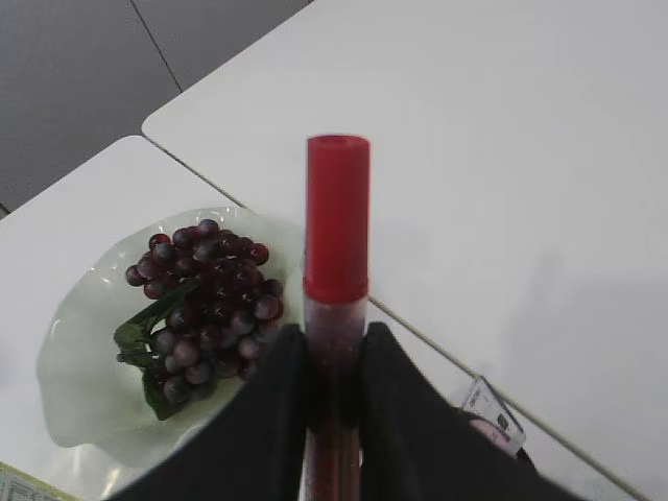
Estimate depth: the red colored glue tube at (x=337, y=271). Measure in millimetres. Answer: 95mm
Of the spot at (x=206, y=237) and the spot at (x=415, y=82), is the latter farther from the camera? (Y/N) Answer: Y
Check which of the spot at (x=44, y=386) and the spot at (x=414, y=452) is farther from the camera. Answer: the spot at (x=44, y=386)
